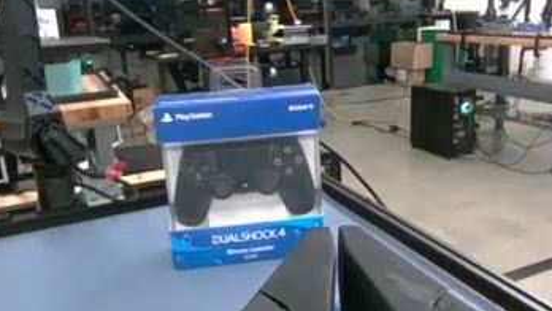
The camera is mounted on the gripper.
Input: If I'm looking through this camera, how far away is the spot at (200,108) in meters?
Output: Around 0.52 m
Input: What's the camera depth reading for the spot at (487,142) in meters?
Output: Around 3.69 m
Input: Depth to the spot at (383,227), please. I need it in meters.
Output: Around 0.62 m
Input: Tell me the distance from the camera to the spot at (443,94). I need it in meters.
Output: Around 3.37 m
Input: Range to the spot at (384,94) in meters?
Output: Around 5.42 m
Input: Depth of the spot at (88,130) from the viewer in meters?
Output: Around 1.60 m
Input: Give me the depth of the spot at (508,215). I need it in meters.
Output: Around 2.52 m
